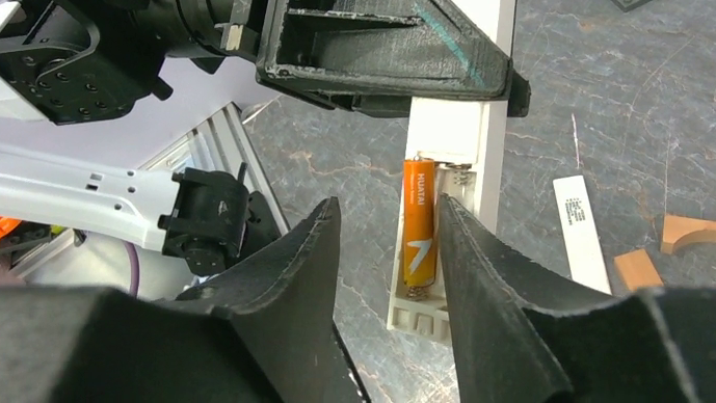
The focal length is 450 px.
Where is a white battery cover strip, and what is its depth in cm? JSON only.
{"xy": [581, 235], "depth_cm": 40.8}
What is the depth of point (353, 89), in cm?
16.0
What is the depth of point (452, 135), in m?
0.149
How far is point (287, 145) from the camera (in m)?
0.628
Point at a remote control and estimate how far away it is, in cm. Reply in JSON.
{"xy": [461, 128], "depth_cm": 14.8}
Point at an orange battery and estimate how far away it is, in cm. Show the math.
Pixel: (419, 226)
Edges: (419, 159), (419, 290)
Span in the image = 290 - 159 = 131 px
Real span ≈ 4.3 cm
Distance = focal length · real span / span in the image = 450 · 4.3 / 131 = 14.8 cm
